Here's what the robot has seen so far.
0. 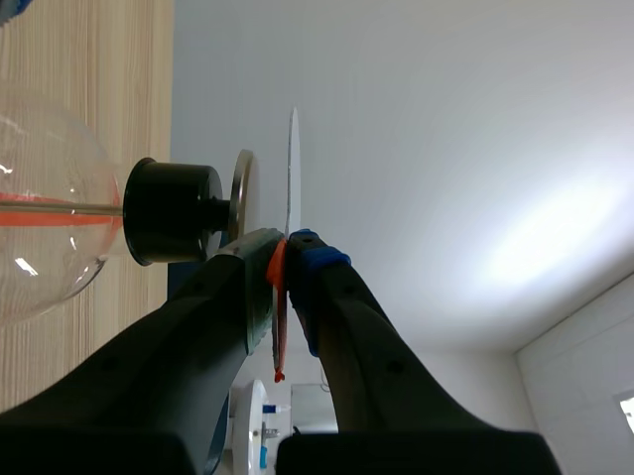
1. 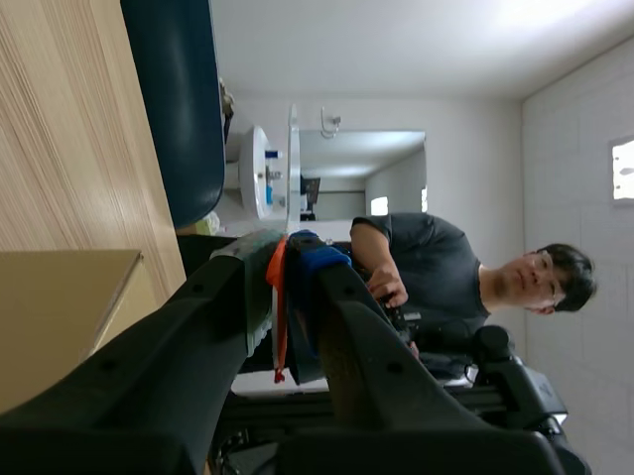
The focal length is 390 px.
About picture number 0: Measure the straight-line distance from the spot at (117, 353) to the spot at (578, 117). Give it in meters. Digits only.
1.39
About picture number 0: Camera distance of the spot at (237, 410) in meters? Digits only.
2.16
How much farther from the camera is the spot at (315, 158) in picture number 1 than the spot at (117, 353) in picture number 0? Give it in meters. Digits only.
2.81
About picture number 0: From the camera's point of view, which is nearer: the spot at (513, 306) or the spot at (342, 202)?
spot at (342, 202)
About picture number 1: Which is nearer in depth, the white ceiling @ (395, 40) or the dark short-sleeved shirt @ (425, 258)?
dark short-sleeved shirt
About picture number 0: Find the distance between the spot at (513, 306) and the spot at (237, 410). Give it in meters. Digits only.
1.65
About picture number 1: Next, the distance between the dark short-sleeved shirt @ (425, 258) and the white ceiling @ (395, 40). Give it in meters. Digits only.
1.27
